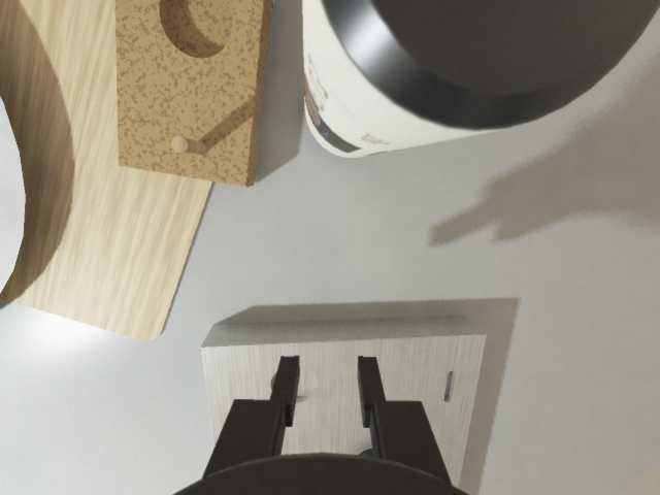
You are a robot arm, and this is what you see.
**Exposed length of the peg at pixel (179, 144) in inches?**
approx. 0.9 inches

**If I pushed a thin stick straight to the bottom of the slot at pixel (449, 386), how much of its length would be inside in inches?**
approx. 0.2 inches

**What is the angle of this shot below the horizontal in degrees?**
approx. 73°

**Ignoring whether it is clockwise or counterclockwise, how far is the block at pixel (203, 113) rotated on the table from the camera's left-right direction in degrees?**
approx. 80°

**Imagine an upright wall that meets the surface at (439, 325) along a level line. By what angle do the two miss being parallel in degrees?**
approx. 0°

